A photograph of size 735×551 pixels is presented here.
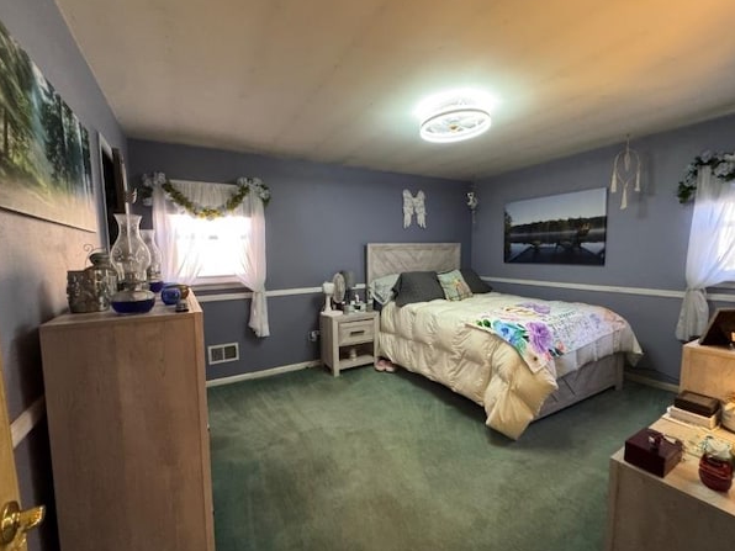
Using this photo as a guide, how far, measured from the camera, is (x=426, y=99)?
87.9 inches

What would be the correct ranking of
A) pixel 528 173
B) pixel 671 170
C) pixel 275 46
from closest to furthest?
1. pixel 275 46
2. pixel 671 170
3. pixel 528 173

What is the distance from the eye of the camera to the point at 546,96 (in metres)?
2.24

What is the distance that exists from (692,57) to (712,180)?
1.51 m

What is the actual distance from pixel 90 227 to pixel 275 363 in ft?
7.73

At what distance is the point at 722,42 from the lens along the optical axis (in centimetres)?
169

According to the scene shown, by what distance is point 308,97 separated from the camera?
2195 mm

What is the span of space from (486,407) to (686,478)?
4.96 feet

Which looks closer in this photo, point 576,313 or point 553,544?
point 553,544

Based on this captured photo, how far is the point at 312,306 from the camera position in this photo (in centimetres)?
384

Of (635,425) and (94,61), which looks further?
(635,425)

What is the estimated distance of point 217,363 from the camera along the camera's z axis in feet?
10.9

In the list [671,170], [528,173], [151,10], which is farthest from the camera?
[528,173]

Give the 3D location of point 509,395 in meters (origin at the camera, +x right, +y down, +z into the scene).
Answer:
(1.00, 0.84, 2.34)

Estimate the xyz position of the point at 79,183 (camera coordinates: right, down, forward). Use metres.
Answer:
(-1.29, -0.41, 1.47)

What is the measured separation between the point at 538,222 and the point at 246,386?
3819 millimetres

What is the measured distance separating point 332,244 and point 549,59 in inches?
104

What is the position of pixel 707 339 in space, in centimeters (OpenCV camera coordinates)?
(140, 27, 139)

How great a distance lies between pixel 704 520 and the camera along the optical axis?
0.94 metres

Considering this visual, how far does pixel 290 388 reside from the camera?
3229mm

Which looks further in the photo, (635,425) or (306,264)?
(306,264)

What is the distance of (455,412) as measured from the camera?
2731mm

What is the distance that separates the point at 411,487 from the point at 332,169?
10.6 ft
